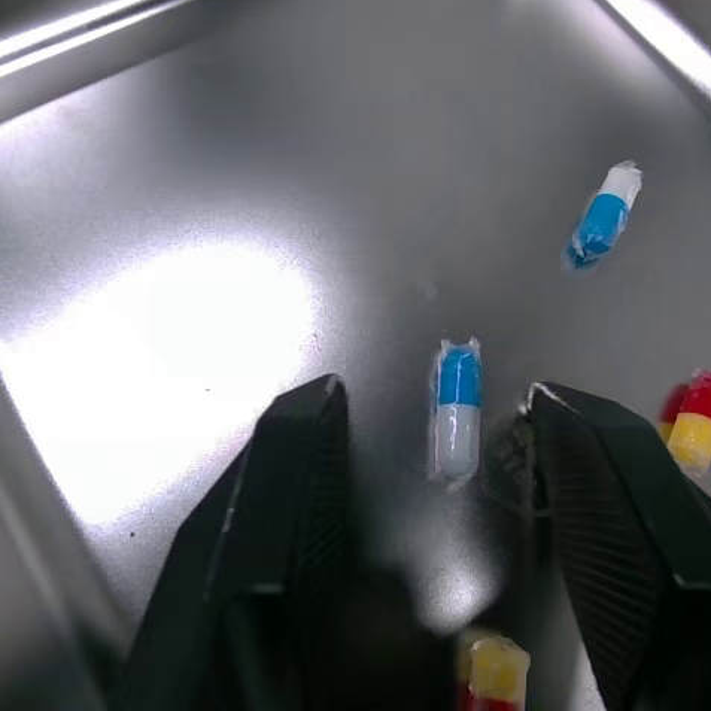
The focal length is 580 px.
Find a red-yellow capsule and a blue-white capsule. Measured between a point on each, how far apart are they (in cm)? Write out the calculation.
Red-yellow capsule: pixel (695, 415), depth ≈ 11.2 cm
Blue-white capsule: pixel (456, 412), depth ≈ 10.6 cm
Offset across the image ≈ 4.8 cm
Depth offset = 11.2 − 10.6 = 0.6 cm
Distance = √(offset across the image² + depth offset²) = √(4.8² + 0.6²) = 4.8 cm
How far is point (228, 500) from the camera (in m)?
0.070
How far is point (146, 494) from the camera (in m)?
0.099
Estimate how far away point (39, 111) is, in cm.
12.2
